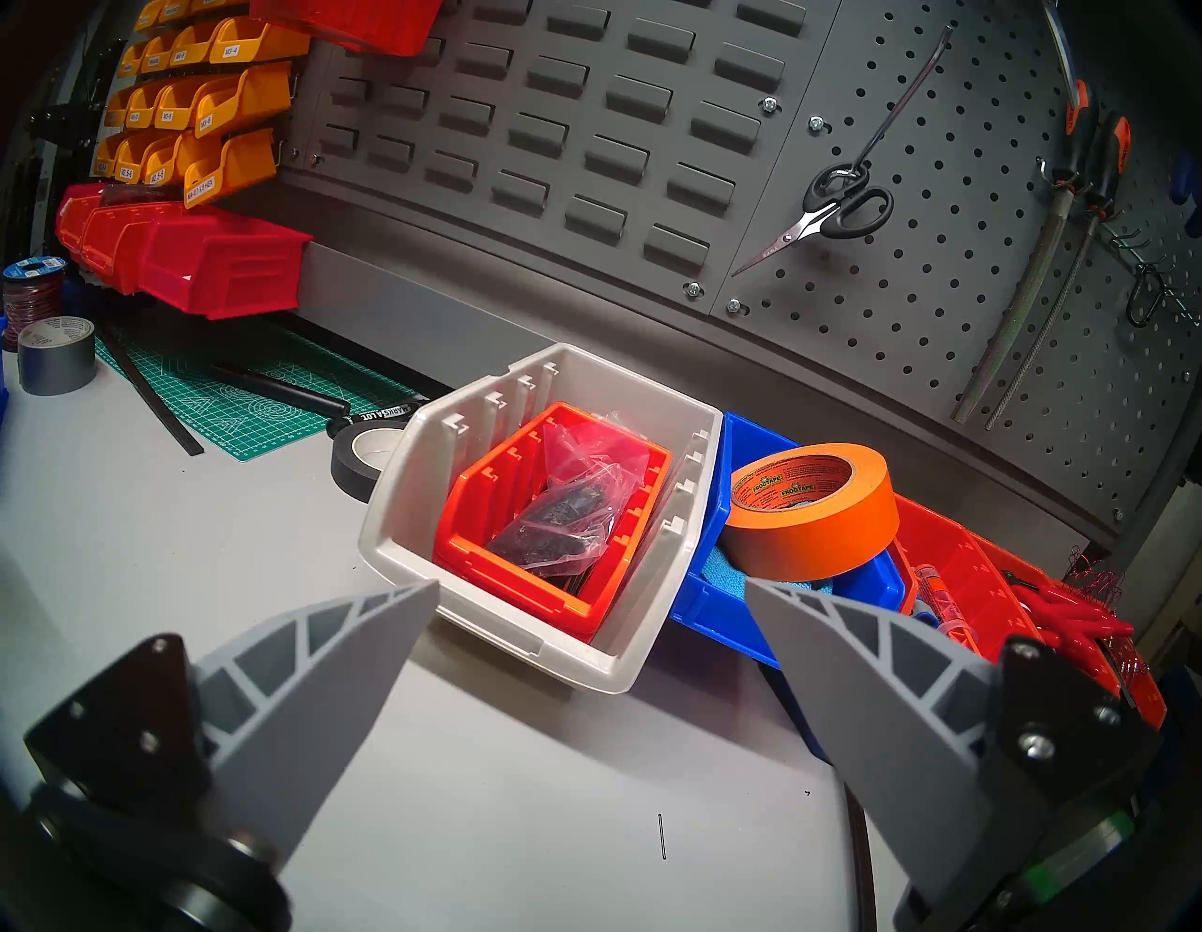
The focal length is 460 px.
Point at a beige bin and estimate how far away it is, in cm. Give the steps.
Location: (519, 625)
Edges: (401, 438), (688, 567)
Size in pixels = √((688 − 401)² + (567 − 438)²) = 315 px
Actual size ≈ 14.9 cm
Distance = focal length × actual size / size in pixels = 460 × 14.9 / 315 = 21.8 cm
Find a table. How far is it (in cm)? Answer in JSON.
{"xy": [455, 780], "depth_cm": 21.2}
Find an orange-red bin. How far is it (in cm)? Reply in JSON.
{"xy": [519, 586], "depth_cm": 24.8}
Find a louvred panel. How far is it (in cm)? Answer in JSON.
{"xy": [585, 131], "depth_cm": 35.0}
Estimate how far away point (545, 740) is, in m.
0.250
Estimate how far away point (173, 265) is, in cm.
37.2
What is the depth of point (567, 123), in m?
0.351
